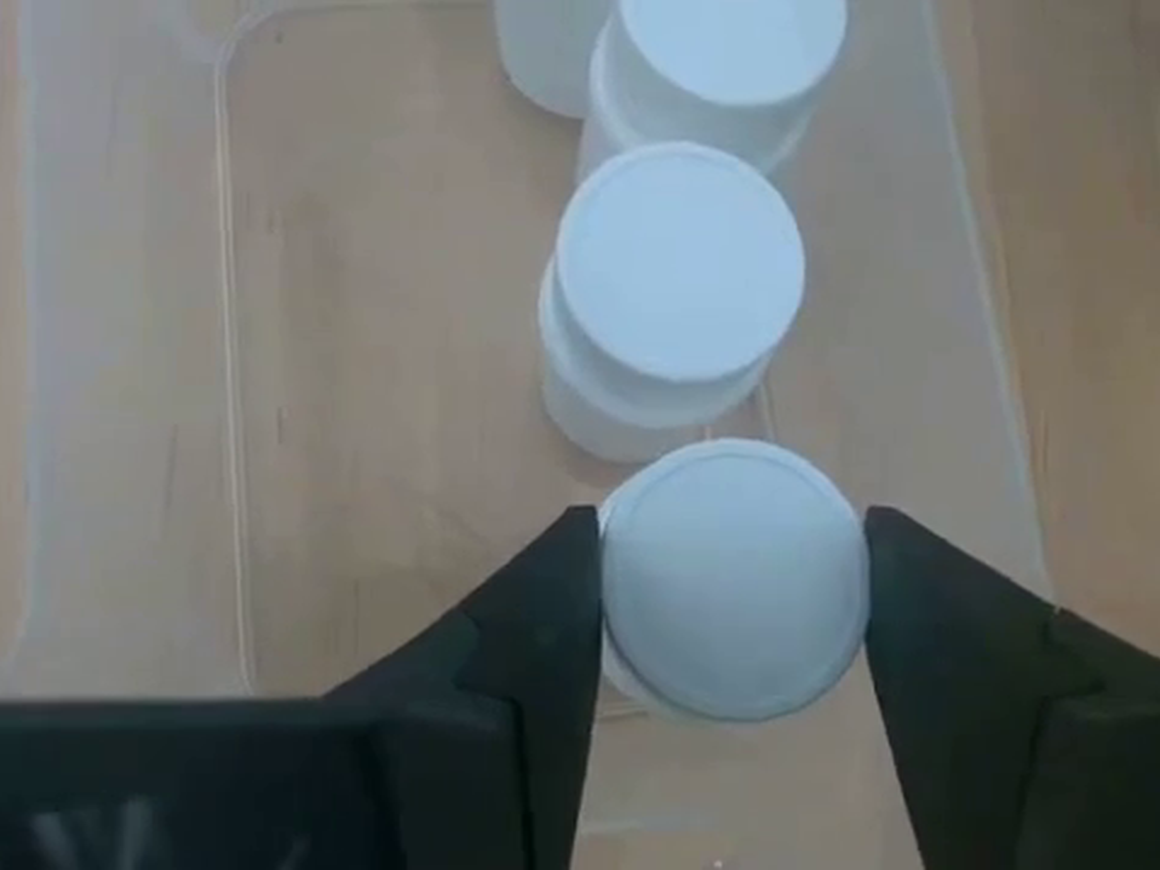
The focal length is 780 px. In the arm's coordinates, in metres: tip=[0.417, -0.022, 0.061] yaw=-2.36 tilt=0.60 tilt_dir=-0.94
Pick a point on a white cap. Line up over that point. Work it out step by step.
White cap: at (734, 546)
Spot straight below the gripper: (714, 565)
Gap right in the image ≈ -0.001 m
Gap up in the image ≈ 0.001 m
Image right, in the arm's axes = (cos(yaw), sin(yaw)) = (cos(-2.36), sin(-2.36)) = (-0.710, -0.704)
Image up, in the arm's axes = (-sin(yaw), cos(yaw)) = (0.704, -0.710)
Move = gap right × image right + gap up × image up = -0.001 × (-0.710, -0.704) + 0.001 × (0.704, -0.710) = (0.001, 0.000) m
Goal = tip + move = (0.417, -0.022) + (0.001, 0.000) = (0.418, -0.022) m
Distance to move = √(0.001² + 0.000²) = 0.001 m
Already lined up (within 0.02 m)? 0.001 < 0.02, so yes
